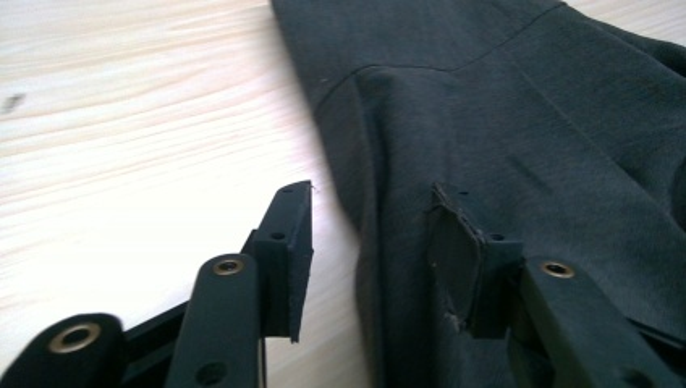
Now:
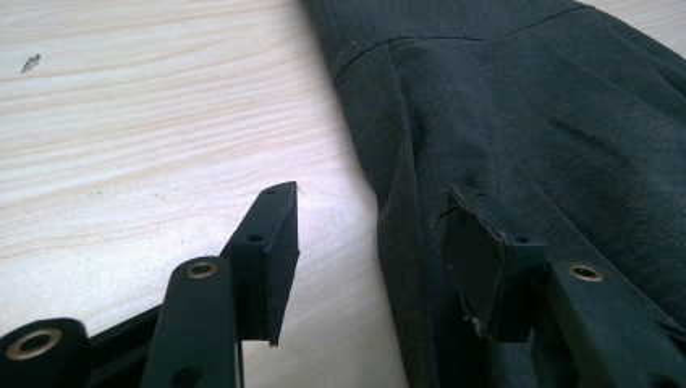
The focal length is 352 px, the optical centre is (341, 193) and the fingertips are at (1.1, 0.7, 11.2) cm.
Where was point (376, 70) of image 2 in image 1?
[345, 108]
